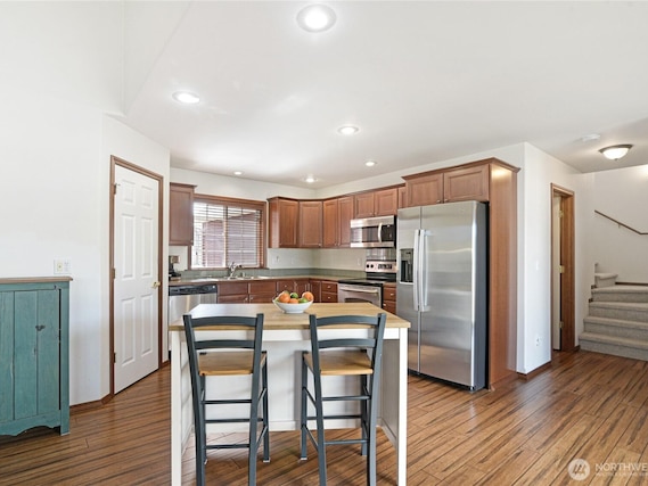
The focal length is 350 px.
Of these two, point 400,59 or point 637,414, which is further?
point 637,414

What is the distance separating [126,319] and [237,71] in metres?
2.54

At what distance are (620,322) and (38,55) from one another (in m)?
7.21

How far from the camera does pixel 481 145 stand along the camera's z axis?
390cm

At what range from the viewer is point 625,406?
321 cm

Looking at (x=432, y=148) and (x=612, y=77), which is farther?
(x=432, y=148)

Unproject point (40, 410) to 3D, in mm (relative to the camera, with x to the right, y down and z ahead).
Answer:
(-2021, 1192, 2387)

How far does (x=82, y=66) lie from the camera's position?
283 centimetres

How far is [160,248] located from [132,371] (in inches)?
51.7

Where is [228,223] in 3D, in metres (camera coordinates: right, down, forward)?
(-1.57, -0.32, 5.62)

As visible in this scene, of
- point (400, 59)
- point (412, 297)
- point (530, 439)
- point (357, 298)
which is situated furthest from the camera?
point (357, 298)

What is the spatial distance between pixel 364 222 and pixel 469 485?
3649mm

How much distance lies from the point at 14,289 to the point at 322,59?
8.44 feet

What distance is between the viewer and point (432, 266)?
3783mm

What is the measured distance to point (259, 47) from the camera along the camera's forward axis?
2.02 meters

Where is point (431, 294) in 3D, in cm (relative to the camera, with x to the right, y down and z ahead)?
(114, 55, 379)

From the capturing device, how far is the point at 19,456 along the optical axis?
2.21 meters

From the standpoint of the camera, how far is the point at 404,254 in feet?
13.4

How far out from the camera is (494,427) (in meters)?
2.79

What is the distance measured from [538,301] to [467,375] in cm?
138

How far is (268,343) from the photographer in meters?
2.44

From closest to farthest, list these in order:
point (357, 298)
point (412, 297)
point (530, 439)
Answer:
point (530, 439), point (412, 297), point (357, 298)
